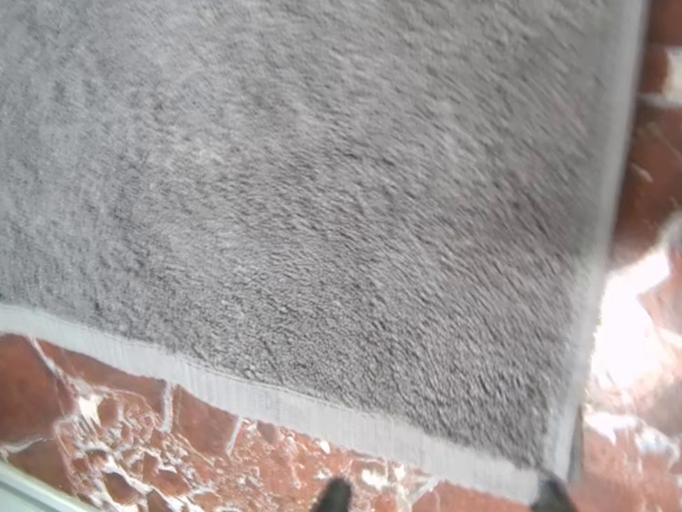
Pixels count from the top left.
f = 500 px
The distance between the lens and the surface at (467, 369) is 6.8 inches.
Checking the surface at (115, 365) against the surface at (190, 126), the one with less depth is the surface at (190, 126).
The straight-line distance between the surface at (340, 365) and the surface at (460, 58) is 4.6 inches.
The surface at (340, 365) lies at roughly 8.0 inches from the camera.
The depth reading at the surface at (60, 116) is 9.2 inches.
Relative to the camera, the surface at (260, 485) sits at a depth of 9.9 inches.
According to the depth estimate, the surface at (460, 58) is 5.6 inches from the camera.
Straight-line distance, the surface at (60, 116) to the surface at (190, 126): 2.8 inches.
